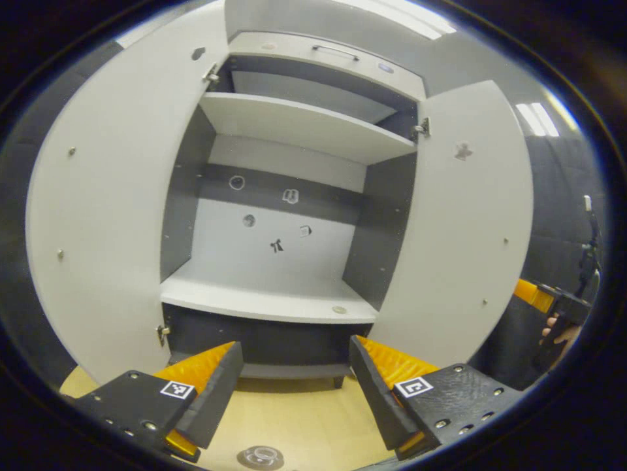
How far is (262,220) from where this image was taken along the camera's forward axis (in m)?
0.613

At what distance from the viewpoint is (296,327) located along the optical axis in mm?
641

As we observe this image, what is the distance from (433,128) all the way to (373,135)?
0.149 meters

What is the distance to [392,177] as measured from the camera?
0.527 meters

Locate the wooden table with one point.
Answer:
[296, 418]

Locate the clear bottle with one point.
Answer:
(260, 456)

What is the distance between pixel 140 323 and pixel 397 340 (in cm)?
48.4

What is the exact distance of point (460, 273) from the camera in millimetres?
275

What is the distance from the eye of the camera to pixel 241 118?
0.412 metres

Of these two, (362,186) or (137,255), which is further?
(362,186)

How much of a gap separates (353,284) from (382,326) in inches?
8.52

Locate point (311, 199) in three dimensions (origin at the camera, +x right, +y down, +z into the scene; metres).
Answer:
(-0.004, -0.126, 0.641)

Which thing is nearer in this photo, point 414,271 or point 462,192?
point 462,192

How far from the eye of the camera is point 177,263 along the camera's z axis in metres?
0.454

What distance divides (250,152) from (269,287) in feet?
1.476

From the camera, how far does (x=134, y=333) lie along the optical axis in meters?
0.200

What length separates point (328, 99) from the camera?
512 mm

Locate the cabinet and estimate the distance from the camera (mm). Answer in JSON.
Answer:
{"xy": [263, 301], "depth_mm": 422}

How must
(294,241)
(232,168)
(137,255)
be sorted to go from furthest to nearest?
(294,241) > (232,168) > (137,255)

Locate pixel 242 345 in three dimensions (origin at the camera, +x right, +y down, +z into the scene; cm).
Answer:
(-18.8, 34.8, 48.0)
